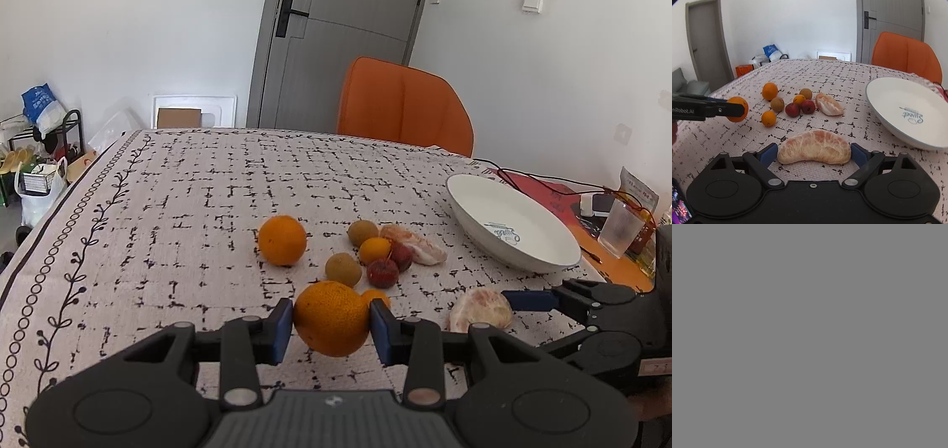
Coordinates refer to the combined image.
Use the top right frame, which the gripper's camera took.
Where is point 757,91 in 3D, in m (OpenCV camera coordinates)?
(-0.129, -0.049, 0.302)

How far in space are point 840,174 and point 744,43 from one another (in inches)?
103.97

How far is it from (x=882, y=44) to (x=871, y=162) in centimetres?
69.4

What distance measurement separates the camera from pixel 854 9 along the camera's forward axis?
1121mm

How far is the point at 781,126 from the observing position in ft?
0.66

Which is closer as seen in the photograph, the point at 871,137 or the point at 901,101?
the point at 871,137

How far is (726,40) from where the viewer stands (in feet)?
6.33

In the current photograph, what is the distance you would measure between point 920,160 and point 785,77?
357 mm

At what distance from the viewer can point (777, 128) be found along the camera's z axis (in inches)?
7.79

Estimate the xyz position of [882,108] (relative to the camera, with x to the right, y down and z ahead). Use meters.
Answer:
(0.127, -0.006, 0.205)

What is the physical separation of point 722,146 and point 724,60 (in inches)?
107.63

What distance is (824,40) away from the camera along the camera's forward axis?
1.53m

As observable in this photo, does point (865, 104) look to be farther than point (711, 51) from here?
No

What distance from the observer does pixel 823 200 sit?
4.5 cm

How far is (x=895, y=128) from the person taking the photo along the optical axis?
0.13 m

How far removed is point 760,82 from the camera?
1.138 feet

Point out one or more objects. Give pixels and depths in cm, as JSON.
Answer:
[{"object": "white plate", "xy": [895, 103], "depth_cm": 21.8}, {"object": "peeled pomelo segment", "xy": [814, 149], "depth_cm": 12.7}]

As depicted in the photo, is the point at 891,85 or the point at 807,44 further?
the point at 807,44
